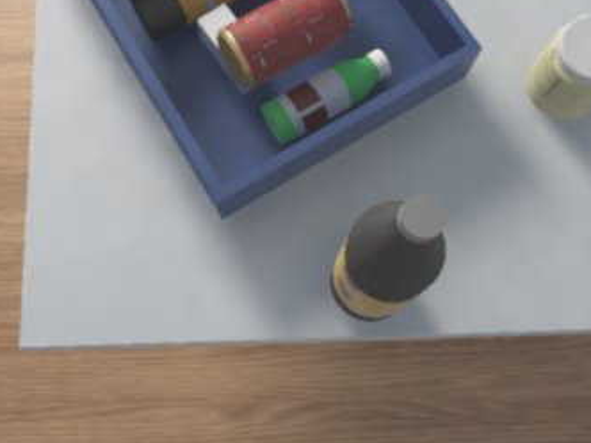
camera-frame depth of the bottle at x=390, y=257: 61.4 cm.
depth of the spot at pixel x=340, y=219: 85.5 cm.
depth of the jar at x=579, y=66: 78.5 cm.
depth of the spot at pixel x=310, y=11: 78.7 cm.
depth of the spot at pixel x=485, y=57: 89.9 cm.
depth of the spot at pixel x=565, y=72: 80.1 cm.
